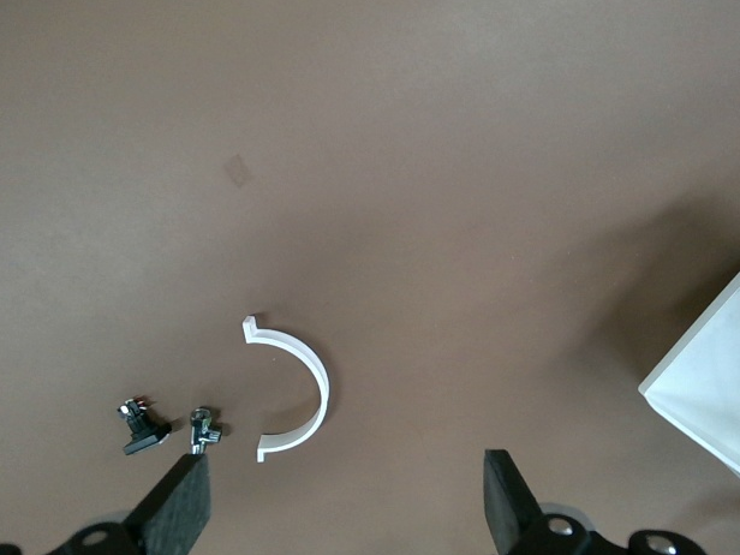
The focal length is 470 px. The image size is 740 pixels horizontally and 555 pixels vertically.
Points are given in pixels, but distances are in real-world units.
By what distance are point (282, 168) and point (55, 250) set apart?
0.916 feet

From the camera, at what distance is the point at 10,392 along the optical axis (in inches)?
23.11

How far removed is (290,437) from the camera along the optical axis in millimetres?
587

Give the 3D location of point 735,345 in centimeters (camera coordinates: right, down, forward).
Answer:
(41.6, 7.7, 51.5)

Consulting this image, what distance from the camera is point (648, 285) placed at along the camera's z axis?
0.524 metres

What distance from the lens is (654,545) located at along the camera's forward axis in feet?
0.306

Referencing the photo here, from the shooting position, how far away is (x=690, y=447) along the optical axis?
0.585 meters

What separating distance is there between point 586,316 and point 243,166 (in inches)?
16.63

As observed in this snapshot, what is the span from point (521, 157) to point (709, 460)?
47.4 centimetres

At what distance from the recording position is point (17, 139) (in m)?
0.495

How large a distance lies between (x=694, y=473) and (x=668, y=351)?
0.192 metres

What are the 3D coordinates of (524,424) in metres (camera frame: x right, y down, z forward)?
(0.196, 0.187, 0.583)

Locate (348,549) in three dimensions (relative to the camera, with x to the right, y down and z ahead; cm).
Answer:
(-3.0, 38.6, 65.0)

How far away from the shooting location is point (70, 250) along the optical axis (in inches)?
20.86

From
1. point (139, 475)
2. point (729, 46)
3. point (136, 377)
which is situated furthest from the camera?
point (139, 475)

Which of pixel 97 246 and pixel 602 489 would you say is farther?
pixel 602 489

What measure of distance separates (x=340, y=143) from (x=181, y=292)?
0.820ft

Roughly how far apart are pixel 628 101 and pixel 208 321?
51.6cm

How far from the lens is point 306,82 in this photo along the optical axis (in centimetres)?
47.1

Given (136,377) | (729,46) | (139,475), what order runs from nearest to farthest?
(729,46), (136,377), (139,475)

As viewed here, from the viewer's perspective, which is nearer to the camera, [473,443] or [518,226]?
[518,226]

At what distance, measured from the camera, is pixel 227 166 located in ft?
1.631

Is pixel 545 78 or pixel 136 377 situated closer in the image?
pixel 545 78
